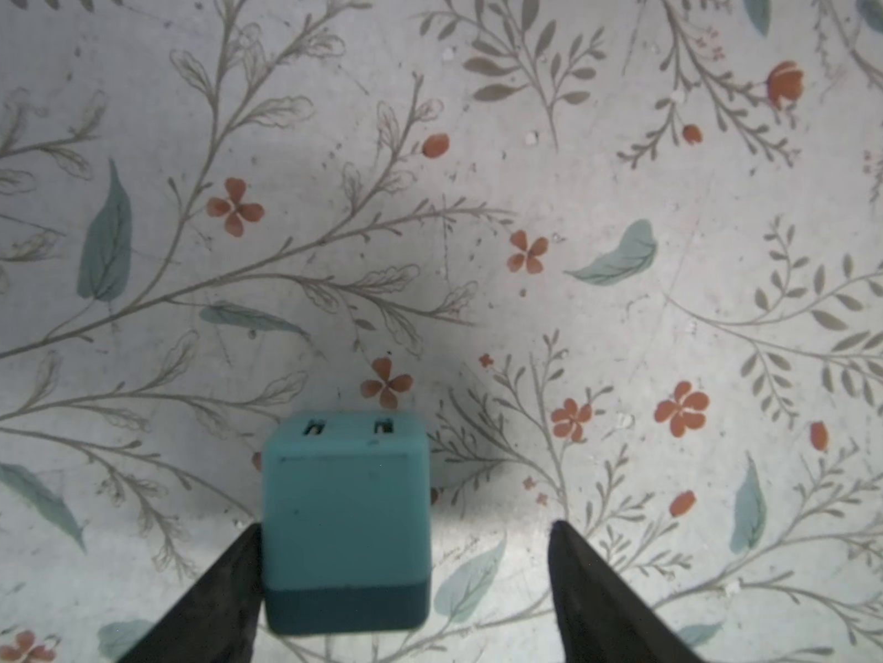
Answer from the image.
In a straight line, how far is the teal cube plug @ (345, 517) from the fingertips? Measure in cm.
2.0 cm
